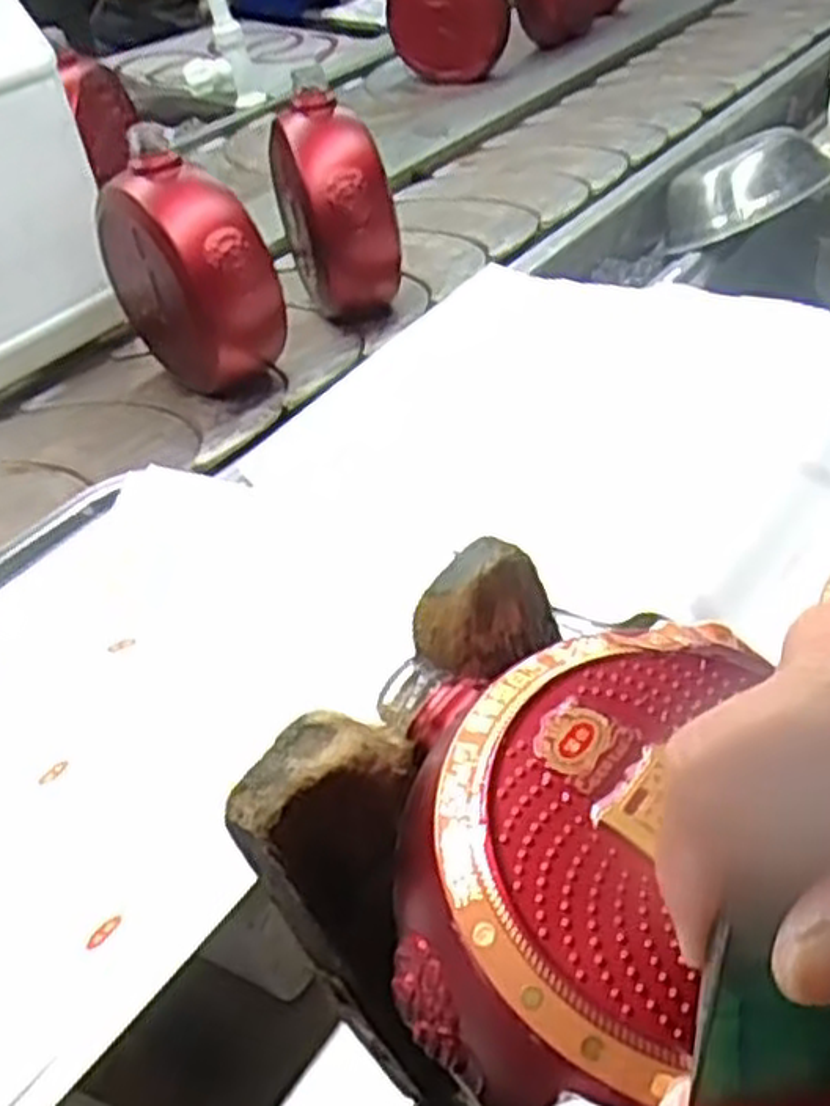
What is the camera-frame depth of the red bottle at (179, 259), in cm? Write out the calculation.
Edges: (137, 124), (262, 375)
Physical size across the line of sight ≈ 17.7 cm
Apparent size = √((262 − 137)² + (375 − 124)²) = 280 px
Focal length ≈ 1050 px
Depth = focal length × physical size / apparent size = 1050 × 17.7 / 280 = 66.4 cm
